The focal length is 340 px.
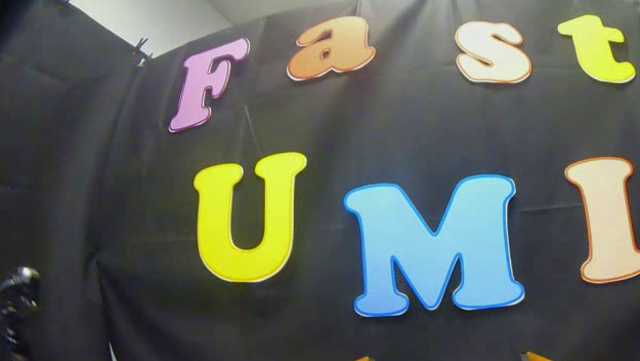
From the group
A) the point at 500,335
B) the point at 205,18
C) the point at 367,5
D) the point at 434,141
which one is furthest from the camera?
the point at 205,18

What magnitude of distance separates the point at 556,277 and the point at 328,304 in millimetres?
471

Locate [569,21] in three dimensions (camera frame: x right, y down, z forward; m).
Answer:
(0.631, -0.568, 0.632)

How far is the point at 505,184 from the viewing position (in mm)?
565

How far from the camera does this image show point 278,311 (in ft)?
2.197

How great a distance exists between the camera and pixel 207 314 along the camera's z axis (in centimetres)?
72.6

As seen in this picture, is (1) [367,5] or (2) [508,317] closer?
(2) [508,317]

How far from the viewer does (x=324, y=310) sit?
0.634m

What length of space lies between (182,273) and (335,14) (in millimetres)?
896

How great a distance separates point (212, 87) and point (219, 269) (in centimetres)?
56.9

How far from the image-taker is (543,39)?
64.1 cm

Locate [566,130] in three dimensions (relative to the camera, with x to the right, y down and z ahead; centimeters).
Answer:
(50.9, -14.3, 54.7)

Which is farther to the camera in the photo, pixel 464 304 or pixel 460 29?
pixel 460 29

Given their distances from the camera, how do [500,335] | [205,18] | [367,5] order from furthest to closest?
[205,18], [367,5], [500,335]

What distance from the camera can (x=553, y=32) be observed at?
2.094ft

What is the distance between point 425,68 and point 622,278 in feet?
2.294

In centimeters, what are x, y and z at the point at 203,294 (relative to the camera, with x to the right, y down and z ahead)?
(-31.3, 29.5, 74.0)

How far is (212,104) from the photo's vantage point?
90.2cm

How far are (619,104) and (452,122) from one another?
1.406 feet

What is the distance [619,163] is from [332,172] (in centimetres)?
63.3

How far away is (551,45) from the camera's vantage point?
2.057ft

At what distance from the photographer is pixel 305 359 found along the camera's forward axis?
62.4 centimetres

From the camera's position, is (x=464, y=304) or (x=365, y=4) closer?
(x=464, y=304)
